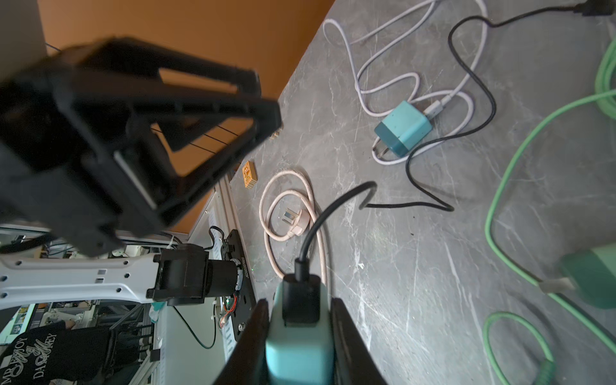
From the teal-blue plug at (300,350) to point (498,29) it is 31.0 centimetres.
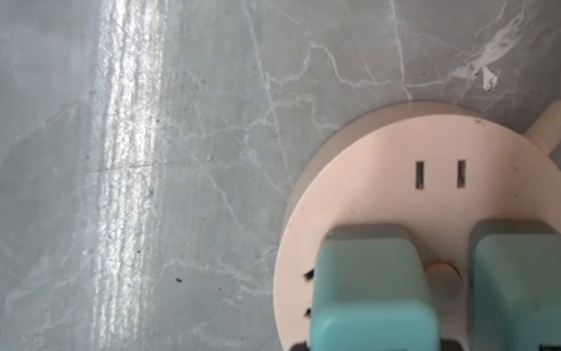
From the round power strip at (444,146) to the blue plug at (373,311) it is 5.7 centimetres.
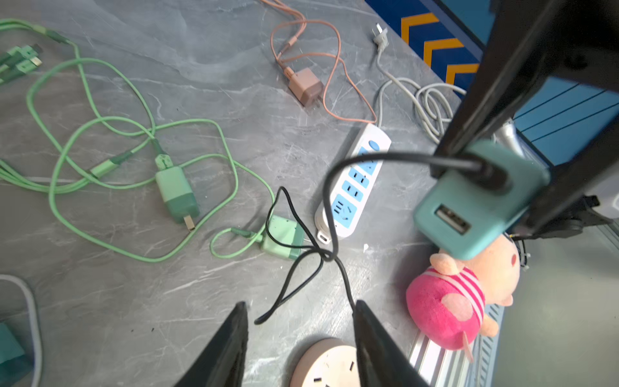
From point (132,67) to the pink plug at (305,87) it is 23.4 centimetres.
